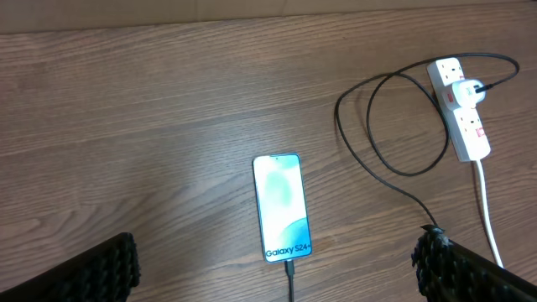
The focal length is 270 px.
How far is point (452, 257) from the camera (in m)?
0.08
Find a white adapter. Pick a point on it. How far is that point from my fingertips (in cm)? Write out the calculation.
Where the fingertips would meet: at (266, 248), depth ≈ 9.5 cm
White adapter: at (457, 96), depth ≈ 48.6 cm
Ahead = object depth − fingertip depth = 48.6 − 9.5 = 39.1 cm
Right of the fingertips ≈ 34.0 cm
Down from the fingertips ≈ -13.2 cm
Distance = √(ahead² + right² + down²) = √(39.1² + 34.0² + (-13.2)²) = 53.5 cm
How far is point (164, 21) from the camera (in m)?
0.42
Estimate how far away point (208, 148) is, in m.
0.41
